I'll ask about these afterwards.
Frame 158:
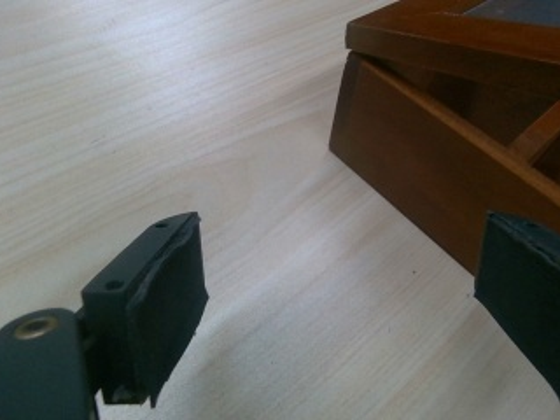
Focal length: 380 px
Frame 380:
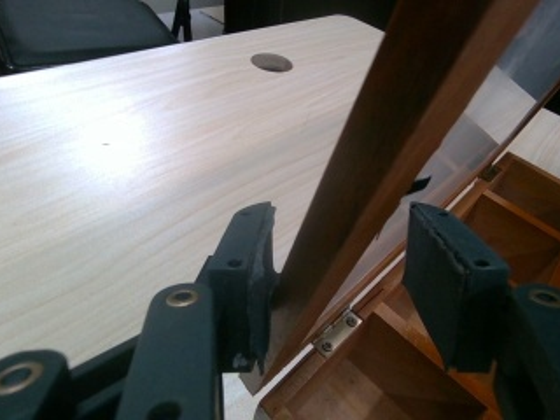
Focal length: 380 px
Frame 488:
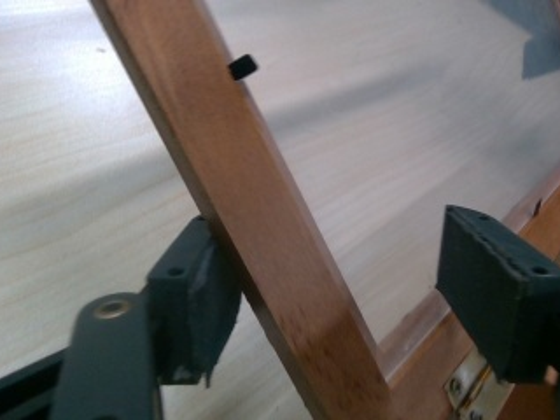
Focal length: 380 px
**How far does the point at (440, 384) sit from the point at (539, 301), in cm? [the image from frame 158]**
Estimated: 6.6 cm.

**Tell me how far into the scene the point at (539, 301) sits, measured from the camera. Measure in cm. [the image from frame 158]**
I'd estimate 7.1 cm.

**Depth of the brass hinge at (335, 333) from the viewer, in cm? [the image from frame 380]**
It's 15.5 cm away.

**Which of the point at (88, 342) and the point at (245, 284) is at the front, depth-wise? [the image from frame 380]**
The point at (245, 284) is closer to the camera.

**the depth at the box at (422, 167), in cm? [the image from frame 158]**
The box at (422, 167) sits about 13.8 cm away.

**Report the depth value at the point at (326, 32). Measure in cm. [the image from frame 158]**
22.9 cm, roughly.

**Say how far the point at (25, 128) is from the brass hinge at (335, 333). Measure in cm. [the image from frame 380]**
Straight line: 28.4 cm.

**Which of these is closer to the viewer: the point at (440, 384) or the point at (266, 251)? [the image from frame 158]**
the point at (440, 384)

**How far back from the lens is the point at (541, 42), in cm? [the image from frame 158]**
I'd say 10.7 cm.

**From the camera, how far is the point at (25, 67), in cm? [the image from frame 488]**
20.1 cm or so.

